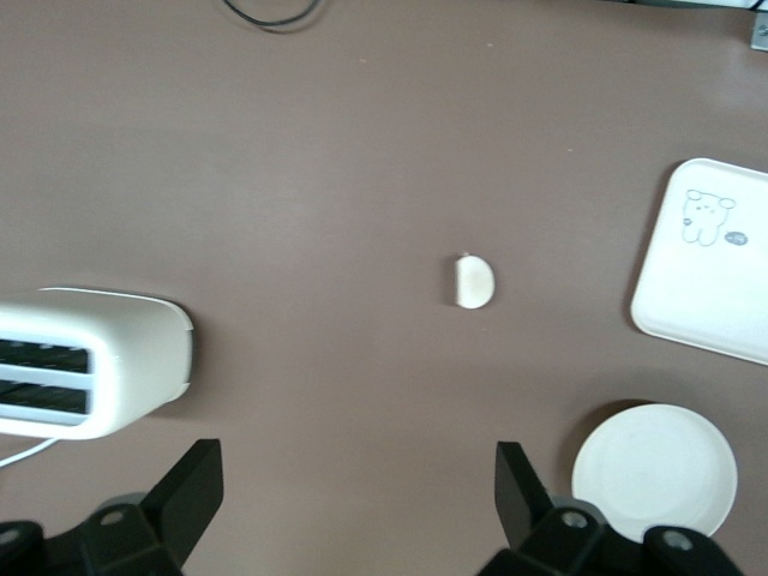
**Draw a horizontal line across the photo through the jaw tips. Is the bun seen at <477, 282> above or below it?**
Above.

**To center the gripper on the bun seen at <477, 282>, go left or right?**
Right.

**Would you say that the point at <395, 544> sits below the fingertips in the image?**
Yes.

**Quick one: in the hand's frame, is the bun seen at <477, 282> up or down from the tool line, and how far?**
4.0 centimeters up.

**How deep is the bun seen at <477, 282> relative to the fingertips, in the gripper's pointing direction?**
40.1 centimeters.

